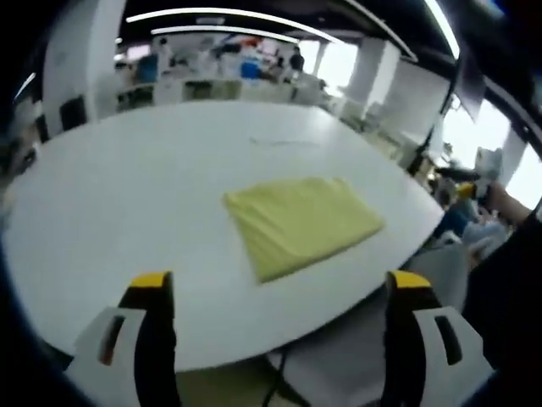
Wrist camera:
Operator: Give me the depth of the pale yellow garment at <301, 222>.
Robot: From the viewpoint of this photo, the pale yellow garment at <301, 222> is 387mm away.
Operator: So which is further, the white round table at <152, 178> or pixel <189, 158>?
Robot: Comparing the white round table at <152, 178> with pixel <189, 158>, the object at greater depth is pixel <189, 158>.
Operator: For this image, determine the depth of pixel <174, 88>.
Robot: Relative to the camera, pixel <174, 88> sits at a depth of 1649mm.
Operator: What's the distance from my viewpoint to pixel <301, 122>?
Robot: From the viewpoint of this photo, pixel <301, 122> is 909mm away.
Operator: what is distance of pixel <257, 91> to the camera
Robot: Pixel <257, 91> lies at roughly 2172mm from the camera.
Operator: At what distance from the camera does pixel <382, 225> appear?
Robot: Pixel <382, 225> has a depth from the camera of 438mm.
Operator: 2000mm — is pixel <171, 108> closer than that to the camera? Write 1 for yes and 0 for no.
Robot: 1
Operator: From the viewpoint of this shot, is pixel <347, 342> under 400mm away? Write 1 for yes and 0 for no.
Robot: 1
